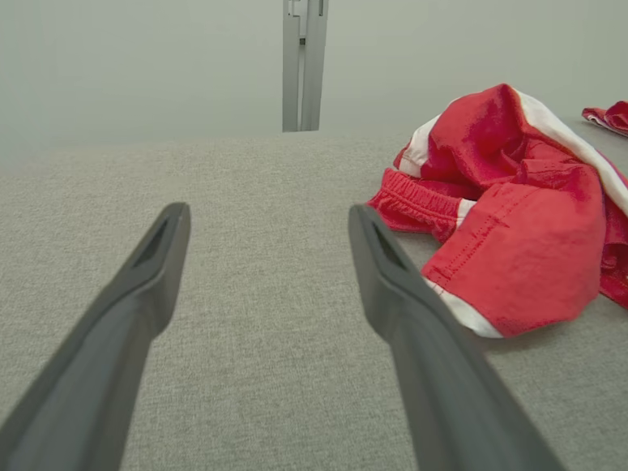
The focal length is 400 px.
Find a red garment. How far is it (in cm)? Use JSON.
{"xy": [500, 185], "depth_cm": 26.8}
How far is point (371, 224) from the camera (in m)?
0.099
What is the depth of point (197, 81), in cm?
76.3
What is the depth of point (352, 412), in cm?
19.7
